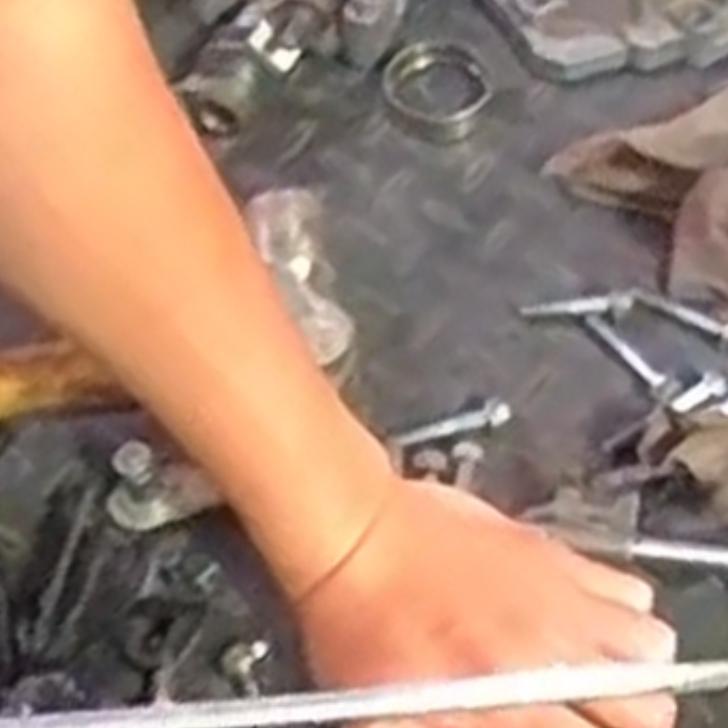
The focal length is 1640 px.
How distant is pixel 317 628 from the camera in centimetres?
57.4

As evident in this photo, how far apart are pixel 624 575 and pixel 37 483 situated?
236 mm

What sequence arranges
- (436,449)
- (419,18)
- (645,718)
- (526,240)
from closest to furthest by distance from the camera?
1. (645,718)
2. (436,449)
3. (526,240)
4. (419,18)

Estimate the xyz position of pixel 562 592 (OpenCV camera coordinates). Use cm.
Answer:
(6.9, 7.8, 57.8)

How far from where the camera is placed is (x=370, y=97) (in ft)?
2.57

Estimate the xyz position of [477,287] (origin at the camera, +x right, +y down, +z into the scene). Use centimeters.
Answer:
(4.9, -3.4, 72.1)

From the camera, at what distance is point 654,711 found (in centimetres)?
55.5

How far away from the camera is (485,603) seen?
57.0cm

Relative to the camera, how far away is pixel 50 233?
45.9 cm

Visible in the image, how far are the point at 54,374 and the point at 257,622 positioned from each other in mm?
123

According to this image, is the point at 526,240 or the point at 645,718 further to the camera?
the point at 526,240

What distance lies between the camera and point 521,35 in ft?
2.55

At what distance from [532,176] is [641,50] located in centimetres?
8.4

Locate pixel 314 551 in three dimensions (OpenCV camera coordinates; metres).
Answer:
(-0.016, 0.063, 0.573)

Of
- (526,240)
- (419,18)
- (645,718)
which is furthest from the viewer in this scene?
(419,18)

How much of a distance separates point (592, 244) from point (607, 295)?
0.04 m

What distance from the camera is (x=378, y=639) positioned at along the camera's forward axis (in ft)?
1.86

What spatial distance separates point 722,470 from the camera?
609mm

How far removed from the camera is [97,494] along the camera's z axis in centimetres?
66.1

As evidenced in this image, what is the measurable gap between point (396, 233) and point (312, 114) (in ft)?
0.26

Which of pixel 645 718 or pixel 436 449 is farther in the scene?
pixel 436 449

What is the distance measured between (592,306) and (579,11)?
15.2 centimetres

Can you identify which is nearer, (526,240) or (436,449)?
(436,449)
